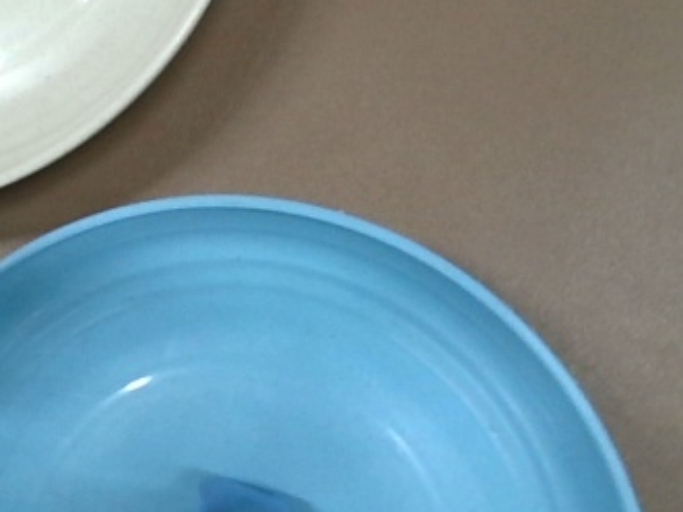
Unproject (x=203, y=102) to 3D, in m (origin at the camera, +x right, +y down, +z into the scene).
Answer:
(-0.037, -0.041, 0.213)

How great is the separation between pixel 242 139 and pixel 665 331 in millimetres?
118

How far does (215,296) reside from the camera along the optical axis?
19.9 centimetres

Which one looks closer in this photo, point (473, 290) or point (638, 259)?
point (473, 290)

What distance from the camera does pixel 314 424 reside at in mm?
198

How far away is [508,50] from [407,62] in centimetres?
2.6

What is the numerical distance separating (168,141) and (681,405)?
14.7 cm

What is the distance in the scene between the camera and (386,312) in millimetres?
194

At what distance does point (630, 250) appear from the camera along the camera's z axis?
0.672 feet

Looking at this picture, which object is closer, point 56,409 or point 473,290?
point 473,290

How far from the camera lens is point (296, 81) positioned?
8.37 inches

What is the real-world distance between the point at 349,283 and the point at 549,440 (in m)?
0.059

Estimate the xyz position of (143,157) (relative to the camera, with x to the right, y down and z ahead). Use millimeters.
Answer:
(-53, -26, 213)

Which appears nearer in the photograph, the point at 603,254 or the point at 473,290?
the point at 473,290

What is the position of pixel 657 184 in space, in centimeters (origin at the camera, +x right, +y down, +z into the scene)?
(7.8, -1.7, 20.6)

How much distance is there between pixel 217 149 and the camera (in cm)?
21.2

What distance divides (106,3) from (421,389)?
0.132 meters

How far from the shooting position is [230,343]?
0.201 m

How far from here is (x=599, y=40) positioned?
210mm

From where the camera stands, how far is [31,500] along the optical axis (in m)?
0.200
